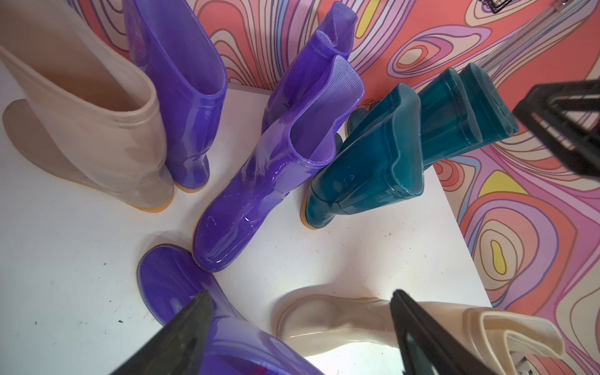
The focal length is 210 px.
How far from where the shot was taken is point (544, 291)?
1.828 feet

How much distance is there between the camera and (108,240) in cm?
31.5

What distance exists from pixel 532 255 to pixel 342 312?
0.61 metres

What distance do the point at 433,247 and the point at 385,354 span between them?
1.043 feet

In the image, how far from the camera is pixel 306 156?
224mm

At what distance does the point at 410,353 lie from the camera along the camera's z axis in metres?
0.08

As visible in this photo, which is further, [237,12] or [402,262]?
[402,262]

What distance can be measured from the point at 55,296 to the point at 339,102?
0.43 metres

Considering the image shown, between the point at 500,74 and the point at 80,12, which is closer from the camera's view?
the point at 80,12

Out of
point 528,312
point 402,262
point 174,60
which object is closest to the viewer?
point 174,60

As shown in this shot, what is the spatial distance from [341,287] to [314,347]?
0.13 meters

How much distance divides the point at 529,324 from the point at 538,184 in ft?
1.77

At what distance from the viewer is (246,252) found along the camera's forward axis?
0.39 metres

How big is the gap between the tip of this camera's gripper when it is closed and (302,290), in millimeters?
344

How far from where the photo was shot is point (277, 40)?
0.47m

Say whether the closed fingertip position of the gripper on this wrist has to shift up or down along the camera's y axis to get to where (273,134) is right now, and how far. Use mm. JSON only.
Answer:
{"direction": "up", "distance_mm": 104}

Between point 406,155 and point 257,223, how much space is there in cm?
25.2

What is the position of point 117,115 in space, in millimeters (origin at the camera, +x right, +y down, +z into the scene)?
(-118, -41, 134)

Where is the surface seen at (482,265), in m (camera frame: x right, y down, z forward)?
(0.588, 0.247, 0.681)

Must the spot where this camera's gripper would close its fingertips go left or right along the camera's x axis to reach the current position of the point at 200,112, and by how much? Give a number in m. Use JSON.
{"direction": "left", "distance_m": 0.087}

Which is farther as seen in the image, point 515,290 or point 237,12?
point 515,290

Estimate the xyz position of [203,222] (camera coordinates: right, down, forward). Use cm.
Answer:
(-16.1, 5.9, 34.7)

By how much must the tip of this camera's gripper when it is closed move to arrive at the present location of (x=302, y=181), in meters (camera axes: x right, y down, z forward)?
(0.001, -0.054, 0.161)

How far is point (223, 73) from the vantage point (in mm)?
179

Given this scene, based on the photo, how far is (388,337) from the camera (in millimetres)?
284

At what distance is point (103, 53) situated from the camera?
0.499 ft

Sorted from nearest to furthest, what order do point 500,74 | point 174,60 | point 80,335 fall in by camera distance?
point 174,60, point 80,335, point 500,74
